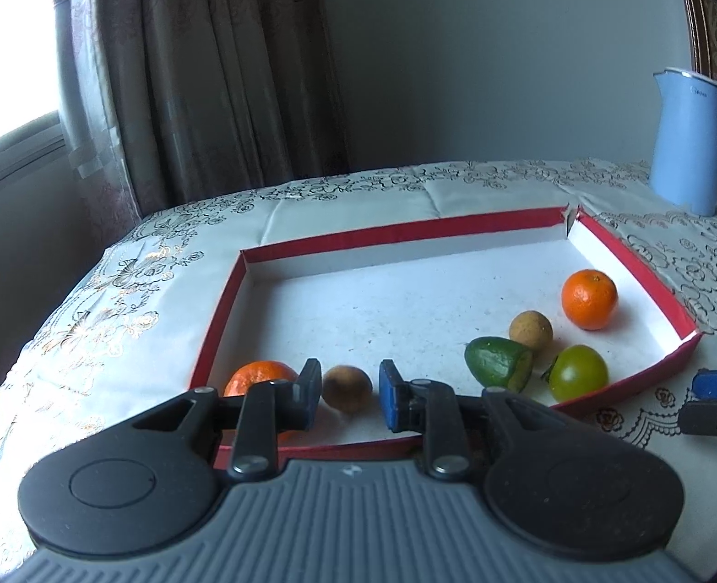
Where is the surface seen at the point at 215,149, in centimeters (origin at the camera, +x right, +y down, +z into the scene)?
(-31.9, -31.8, 67.2)

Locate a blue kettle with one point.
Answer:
(687, 139)

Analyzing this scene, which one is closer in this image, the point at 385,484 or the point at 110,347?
the point at 385,484

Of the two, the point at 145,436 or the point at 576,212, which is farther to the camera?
the point at 576,212

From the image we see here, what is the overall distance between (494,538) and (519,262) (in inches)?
10.53

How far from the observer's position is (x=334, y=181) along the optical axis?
0.52m

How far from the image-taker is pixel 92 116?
0.43 m

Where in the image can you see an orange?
[258, 376]

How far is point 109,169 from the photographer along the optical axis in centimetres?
49.5

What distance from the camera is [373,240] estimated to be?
286mm

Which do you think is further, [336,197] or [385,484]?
[336,197]

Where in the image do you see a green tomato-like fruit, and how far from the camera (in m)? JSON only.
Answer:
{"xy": [578, 372], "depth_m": 0.146}

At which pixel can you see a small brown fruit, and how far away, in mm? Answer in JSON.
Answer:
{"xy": [346, 388], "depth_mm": 159}

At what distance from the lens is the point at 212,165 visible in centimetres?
66.9

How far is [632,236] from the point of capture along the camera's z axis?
29.2 centimetres

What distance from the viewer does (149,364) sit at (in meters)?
0.23

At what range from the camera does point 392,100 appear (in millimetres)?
1045

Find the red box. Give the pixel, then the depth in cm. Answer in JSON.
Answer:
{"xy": [215, 341], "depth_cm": 20.3}

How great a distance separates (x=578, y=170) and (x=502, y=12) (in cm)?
70.7

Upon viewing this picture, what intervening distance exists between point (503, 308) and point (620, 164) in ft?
1.86

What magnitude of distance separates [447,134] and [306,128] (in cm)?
47.2

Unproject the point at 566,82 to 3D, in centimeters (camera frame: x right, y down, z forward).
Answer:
(66.7, -65.6, 78.4)
